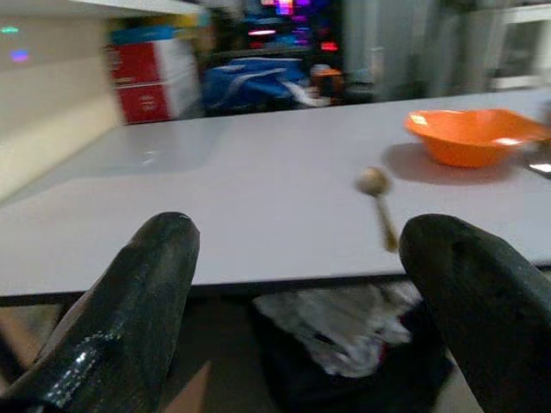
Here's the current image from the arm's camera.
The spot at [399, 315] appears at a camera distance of 85 centimeters.
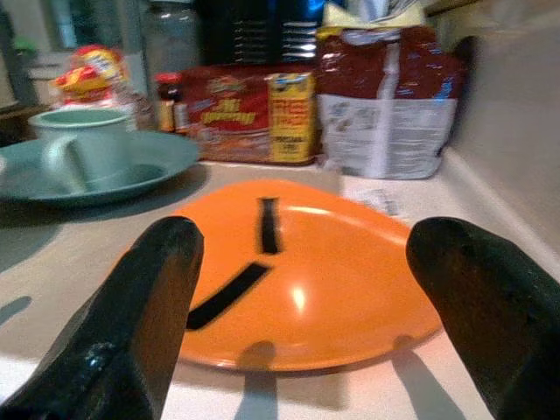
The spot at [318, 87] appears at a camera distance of 43 centimeters.
